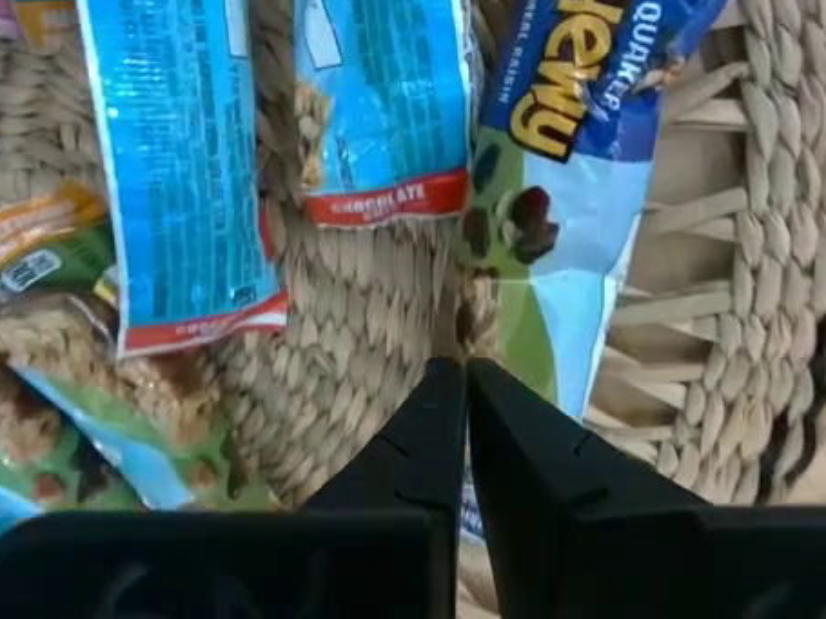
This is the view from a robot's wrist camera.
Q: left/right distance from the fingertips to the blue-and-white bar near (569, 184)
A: 0.6 inches to the right.
